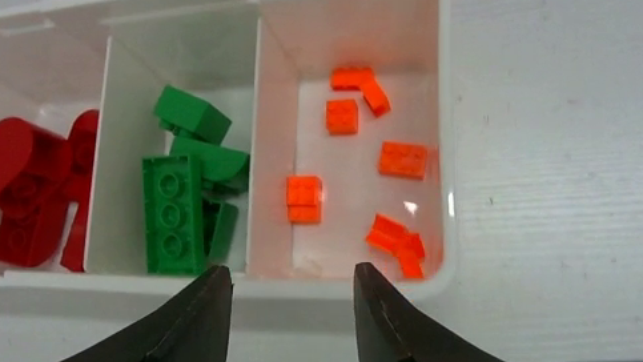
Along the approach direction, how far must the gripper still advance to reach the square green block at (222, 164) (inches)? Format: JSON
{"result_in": 4.5}
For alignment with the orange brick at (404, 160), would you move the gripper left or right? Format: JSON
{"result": "right"}
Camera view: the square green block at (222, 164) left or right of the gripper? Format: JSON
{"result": "left"}
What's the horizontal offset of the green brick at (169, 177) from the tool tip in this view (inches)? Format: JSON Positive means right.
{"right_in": -2.7}
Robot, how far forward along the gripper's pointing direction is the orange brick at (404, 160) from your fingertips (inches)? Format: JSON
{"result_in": 4.6}
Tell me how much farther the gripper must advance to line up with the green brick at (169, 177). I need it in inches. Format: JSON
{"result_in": 4.4}
